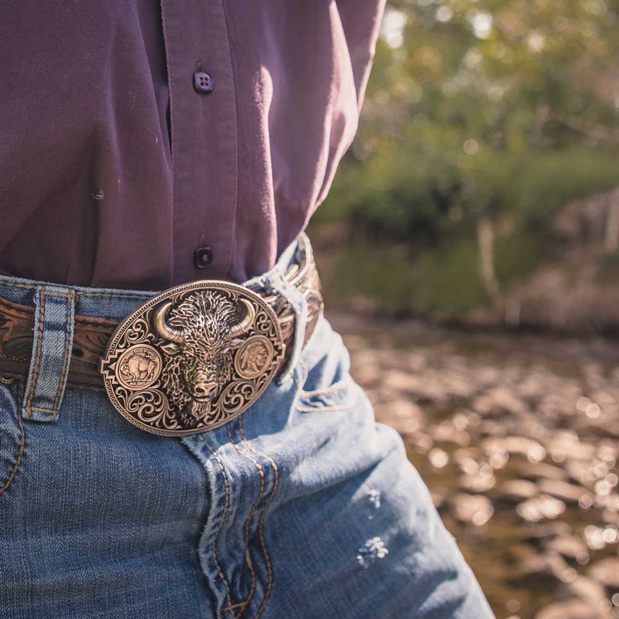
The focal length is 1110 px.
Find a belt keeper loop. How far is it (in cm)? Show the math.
Position in the image: (49, 353)
Edge pixels: (40, 420), (59, 286)
Size in the image = √((59 − 40)² + (420 − 286)²) = 135 px
Actual size ≈ 6.6 cm
Distance = focal length × actual size ÷ size in the image = 1110 × 6.6 ÷ 135 = 54.3 cm
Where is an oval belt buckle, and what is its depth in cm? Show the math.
Position in the image: (193, 358)
Edge pixels: (109, 397), (276, 318)
Size in the image = √((276 − 109)² + (397 − 318)²) = 185 px
Actual size ≈ 9.6 cm
Distance = focal length × actual size ÷ size in the image = 1110 × 9.6 ÷ 185 = 57.6 cm
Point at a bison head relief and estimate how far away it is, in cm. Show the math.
Position in the image: (199, 345)
Edge pixels: (183, 407), (213, 291)
Size in the image = √((213 − 183)² + (407 − 291)²) = 120 px
Actual size ≈ 6.2 cm
Distance = focal length × actual size ÷ size in the image = 1110 × 6.2 ÷ 120 = 57.4 cm
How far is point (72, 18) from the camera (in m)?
0.535
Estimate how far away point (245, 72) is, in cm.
58.6
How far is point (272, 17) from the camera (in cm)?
61.1
